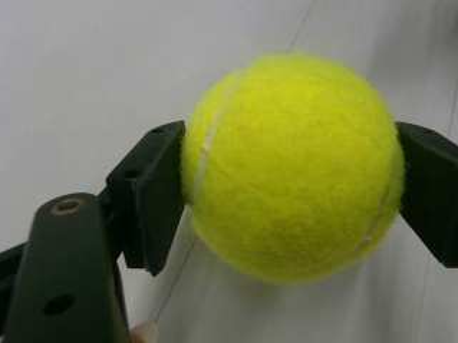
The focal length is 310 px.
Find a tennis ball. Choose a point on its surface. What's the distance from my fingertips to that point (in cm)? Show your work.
Where the fingertips would meet: at (282, 157), depth ≈ 10.8 cm
Tennis ball: at (292, 157), depth ≈ 7.3 cm
Ahead = object depth - fingertip depth = 7.3 - 10.8 = -3.5 cm
Right of the fingertips ≈ 0.1 cm
Down from the fingertips ≈ 0.1 cm
Straight-line distance = √(ahead² + right² + down²) = √((-3.5)² + 0.1² + 0.1²) = 3.5 cm
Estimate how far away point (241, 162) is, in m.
0.08
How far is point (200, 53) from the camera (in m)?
0.15
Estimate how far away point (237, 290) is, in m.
0.11
